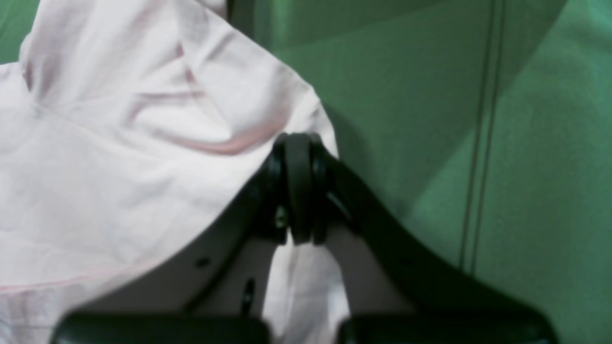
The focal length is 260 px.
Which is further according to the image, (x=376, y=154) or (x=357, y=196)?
(x=376, y=154)

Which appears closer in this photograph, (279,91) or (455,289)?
(455,289)

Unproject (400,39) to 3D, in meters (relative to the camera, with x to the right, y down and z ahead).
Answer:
(0.058, -0.083, 0.163)

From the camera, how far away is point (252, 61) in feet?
0.445

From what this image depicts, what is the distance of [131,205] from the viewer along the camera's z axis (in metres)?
0.158

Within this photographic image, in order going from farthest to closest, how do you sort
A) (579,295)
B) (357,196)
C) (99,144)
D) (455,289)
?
(99,144) > (579,295) > (357,196) > (455,289)

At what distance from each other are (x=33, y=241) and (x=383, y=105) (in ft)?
0.764

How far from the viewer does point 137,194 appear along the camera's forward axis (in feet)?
0.520

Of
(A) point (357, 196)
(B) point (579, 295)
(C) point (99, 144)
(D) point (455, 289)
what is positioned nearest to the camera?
(D) point (455, 289)

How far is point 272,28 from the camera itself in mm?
172

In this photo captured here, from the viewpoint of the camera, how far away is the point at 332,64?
16.4 cm

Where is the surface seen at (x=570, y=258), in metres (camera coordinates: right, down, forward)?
(0.136, 0.045, 0.133)

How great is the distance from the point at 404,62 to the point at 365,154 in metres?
0.063

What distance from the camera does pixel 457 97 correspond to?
154 mm

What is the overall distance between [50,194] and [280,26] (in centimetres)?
18.3

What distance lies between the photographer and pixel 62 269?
0.157 metres

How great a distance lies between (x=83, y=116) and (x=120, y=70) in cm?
3.9

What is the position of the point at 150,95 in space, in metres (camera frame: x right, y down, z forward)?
(-0.099, -0.049, 0.165)

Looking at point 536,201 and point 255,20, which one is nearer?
point 536,201

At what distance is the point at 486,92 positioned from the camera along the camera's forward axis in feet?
0.501

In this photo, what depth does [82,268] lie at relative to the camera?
0.508 ft

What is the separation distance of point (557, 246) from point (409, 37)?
143 mm

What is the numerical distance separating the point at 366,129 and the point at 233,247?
11.5cm
